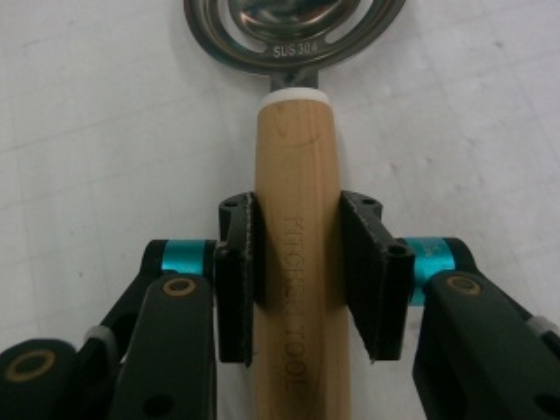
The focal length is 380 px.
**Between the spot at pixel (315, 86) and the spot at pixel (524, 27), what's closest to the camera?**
Looks like the spot at pixel (315, 86).

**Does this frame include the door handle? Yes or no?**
No.

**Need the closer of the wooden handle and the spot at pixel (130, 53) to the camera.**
The wooden handle, I think.

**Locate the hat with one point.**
I don't see the hat anywhere in the frame.

